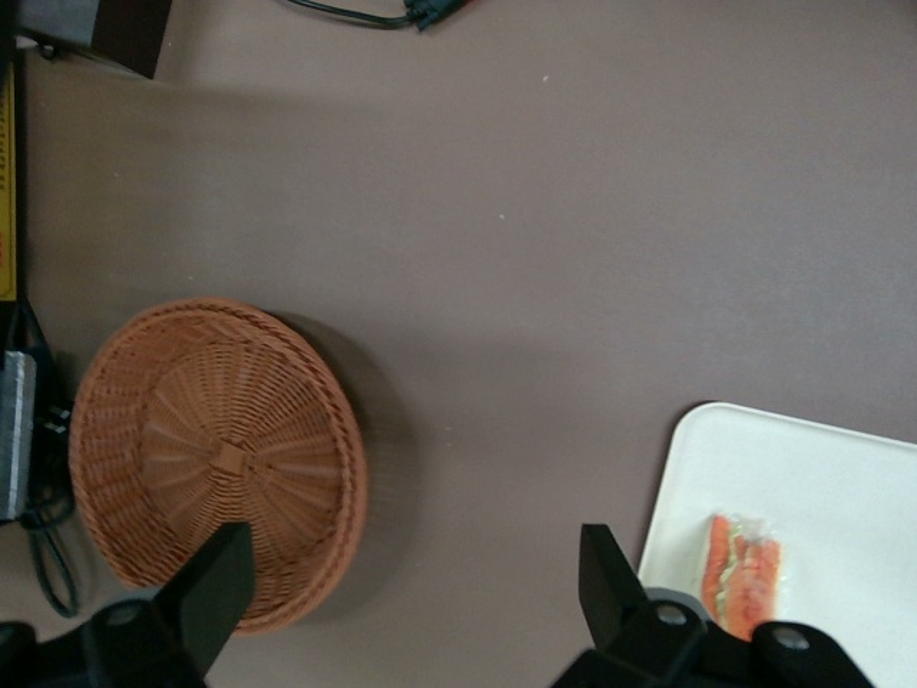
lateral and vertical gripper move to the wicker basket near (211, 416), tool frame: Left: 0.217 meters; down: 0.064 meters
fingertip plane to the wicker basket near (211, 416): 0.342 meters
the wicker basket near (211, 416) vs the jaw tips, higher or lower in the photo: Higher
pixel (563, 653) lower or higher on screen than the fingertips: Lower
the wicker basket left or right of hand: Left
